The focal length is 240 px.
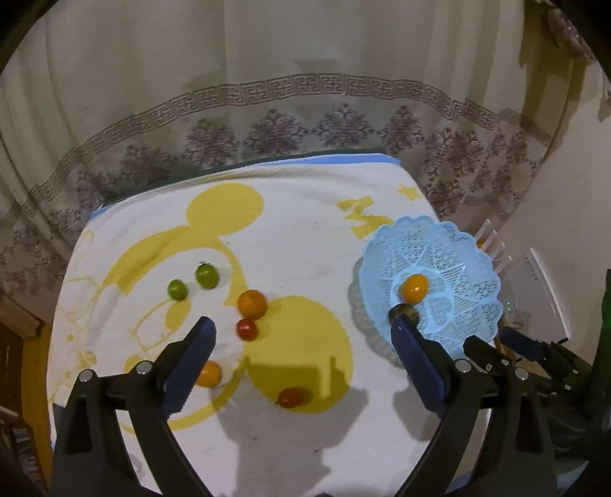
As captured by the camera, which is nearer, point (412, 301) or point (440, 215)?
point (412, 301)

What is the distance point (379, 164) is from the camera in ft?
1.53

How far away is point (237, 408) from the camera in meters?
0.23

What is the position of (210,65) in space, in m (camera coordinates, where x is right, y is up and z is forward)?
(-0.175, 0.351, 0.312)

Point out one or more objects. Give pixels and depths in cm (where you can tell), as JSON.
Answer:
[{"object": "basket", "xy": [470, 268], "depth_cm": 29.4}, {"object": "cloth", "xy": [298, 237], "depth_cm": 36.8}, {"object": "dark fruit", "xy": [405, 311]}, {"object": "orange fruit", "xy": [210, 375], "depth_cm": 23.7}]

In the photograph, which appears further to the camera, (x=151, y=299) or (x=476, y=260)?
(x=151, y=299)

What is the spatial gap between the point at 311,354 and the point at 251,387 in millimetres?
87

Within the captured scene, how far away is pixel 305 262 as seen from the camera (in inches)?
13.56

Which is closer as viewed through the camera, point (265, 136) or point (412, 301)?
point (412, 301)

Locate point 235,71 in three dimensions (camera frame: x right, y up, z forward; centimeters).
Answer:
(-12.9, 34.1, 33.3)

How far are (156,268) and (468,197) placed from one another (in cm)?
100.7

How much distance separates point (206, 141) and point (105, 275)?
359 mm

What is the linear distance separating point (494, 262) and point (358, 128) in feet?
2.76

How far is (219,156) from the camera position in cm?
50.6

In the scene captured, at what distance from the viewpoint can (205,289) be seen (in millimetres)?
325

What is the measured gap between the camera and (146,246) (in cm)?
36.1

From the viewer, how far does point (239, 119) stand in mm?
425

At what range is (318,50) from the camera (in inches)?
12.87
